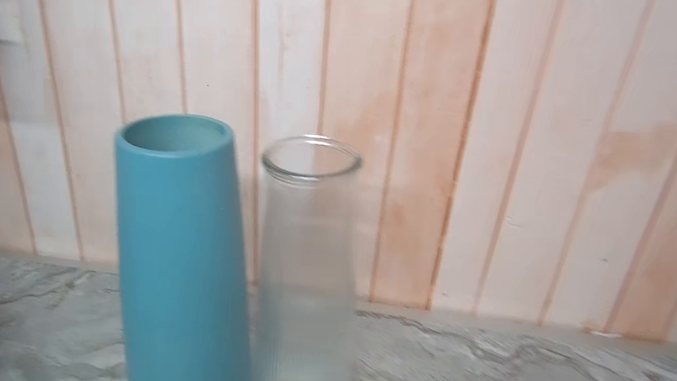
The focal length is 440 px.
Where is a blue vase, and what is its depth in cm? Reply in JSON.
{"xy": [183, 261], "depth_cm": 27.0}
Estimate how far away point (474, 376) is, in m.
0.397
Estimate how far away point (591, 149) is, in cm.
40.3
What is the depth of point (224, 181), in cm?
26.8
